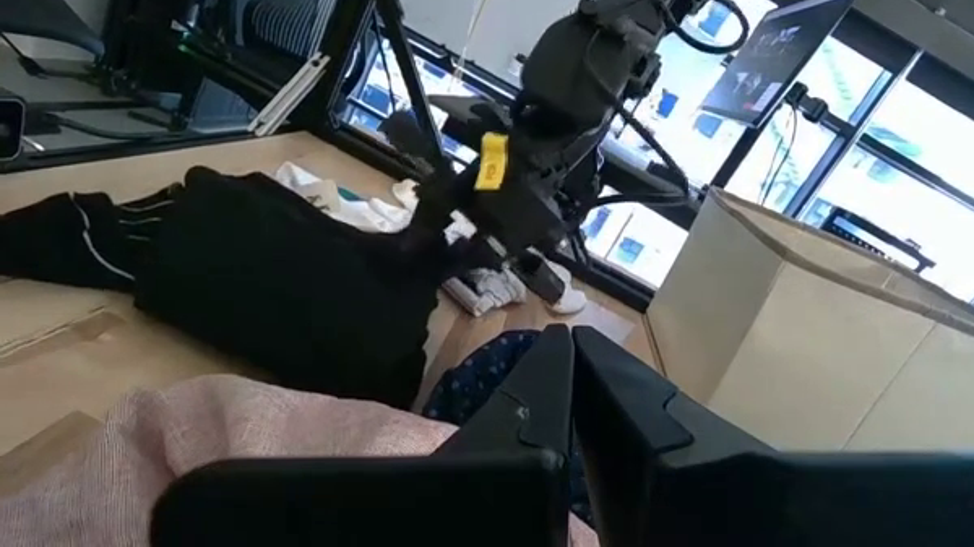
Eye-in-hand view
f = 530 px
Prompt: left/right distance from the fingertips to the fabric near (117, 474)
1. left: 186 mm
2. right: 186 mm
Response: 1. left: 186 mm

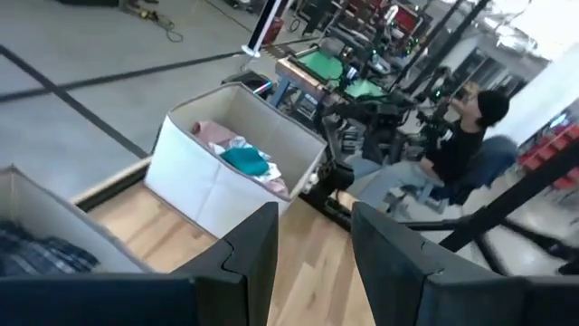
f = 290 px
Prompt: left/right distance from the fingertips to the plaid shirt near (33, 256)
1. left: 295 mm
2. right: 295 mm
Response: 1. left: 295 mm

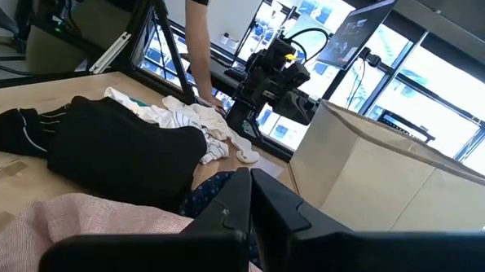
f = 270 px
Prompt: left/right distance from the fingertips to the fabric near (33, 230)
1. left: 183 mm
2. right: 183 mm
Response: 1. left: 183 mm

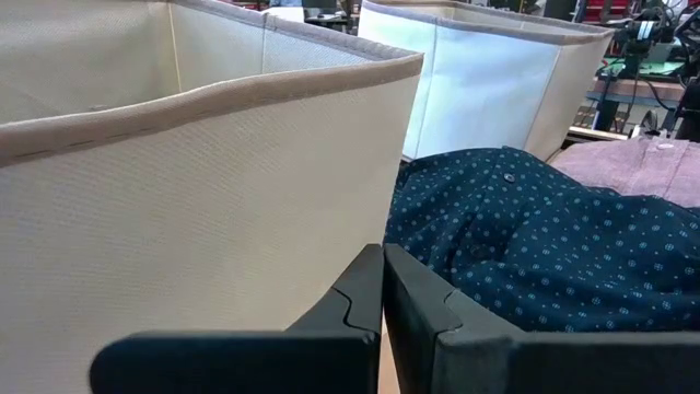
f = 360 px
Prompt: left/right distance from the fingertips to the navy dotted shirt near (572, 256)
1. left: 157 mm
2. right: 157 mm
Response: 2. right: 157 mm

